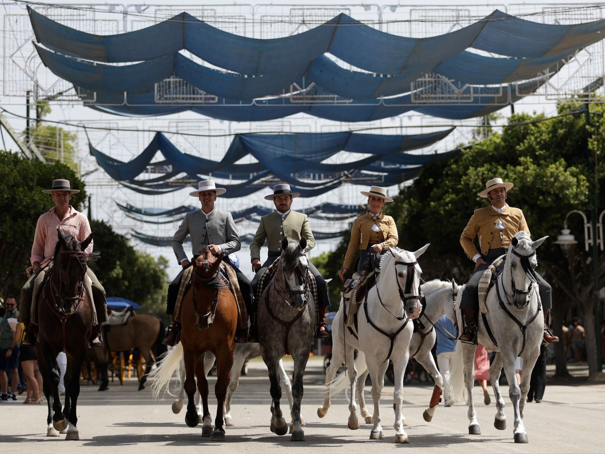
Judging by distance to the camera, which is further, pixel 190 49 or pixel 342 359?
pixel 190 49

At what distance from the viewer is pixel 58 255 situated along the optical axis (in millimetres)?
11592

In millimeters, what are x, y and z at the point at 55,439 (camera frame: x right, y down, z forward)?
(-3110, 2667, 11732)

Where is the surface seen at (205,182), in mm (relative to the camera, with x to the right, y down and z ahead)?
(-1302, -600, 12557)

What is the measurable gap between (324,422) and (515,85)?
54.0 ft

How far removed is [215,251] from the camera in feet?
37.9

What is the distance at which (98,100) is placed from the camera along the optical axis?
27.7m

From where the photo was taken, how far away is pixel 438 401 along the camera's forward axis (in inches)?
557

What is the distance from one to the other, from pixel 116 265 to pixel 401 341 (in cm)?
3602

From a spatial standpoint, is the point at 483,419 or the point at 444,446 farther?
the point at 483,419

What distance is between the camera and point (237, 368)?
1414 cm

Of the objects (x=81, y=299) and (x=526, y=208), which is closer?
(x=81, y=299)

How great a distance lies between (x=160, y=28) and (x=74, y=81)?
3.51 meters

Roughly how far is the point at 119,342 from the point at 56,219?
18.7m

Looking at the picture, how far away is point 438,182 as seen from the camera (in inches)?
1416

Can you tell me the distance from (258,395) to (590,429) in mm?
12236

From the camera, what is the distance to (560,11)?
2425 cm

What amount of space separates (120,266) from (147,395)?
25.9 m

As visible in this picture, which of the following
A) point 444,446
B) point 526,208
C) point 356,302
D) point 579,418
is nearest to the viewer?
point 444,446

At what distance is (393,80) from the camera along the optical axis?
25.4 meters

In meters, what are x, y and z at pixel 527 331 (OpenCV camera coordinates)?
(2.92, 1.35, 12.16)

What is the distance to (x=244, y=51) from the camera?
76.9 ft

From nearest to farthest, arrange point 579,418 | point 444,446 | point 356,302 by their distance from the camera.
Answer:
point 444,446
point 356,302
point 579,418
